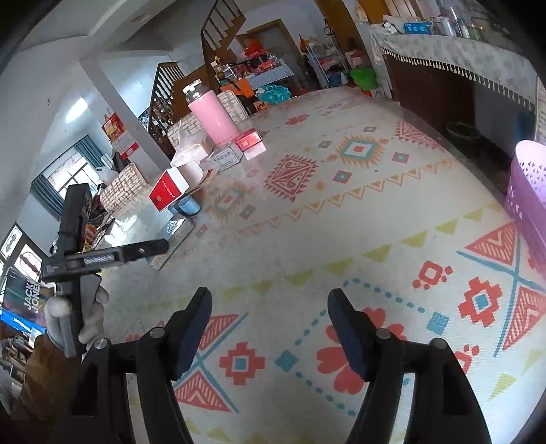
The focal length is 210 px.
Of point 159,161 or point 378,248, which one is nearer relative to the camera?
point 378,248

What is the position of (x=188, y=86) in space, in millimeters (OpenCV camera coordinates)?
(-180, -333, 354)

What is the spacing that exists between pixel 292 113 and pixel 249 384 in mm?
508

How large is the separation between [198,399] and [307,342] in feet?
0.33

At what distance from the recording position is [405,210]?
0.14m

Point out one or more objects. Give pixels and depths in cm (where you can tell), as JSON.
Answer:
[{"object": "carton", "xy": [169, 191], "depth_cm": 31.5}, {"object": "roll", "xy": [188, 205], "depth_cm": 30.1}, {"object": "purple basket", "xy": [527, 191]}]

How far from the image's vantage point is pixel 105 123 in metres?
1.91

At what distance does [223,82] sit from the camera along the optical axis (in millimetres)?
2161

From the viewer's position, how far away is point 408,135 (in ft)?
0.66

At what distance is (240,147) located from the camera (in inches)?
15.28

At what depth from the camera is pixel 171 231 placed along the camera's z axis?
28.6 centimetres

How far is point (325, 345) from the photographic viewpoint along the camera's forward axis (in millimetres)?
114

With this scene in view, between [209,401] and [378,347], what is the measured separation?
0.426 feet

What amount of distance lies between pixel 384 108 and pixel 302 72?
4364 millimetres

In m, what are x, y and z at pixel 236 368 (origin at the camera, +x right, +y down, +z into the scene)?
(-0.024, 0.096, 0.128)

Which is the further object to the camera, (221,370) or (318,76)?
(318,76)

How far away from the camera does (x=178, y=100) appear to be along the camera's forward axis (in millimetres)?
3356

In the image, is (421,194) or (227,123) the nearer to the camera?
(421,194)
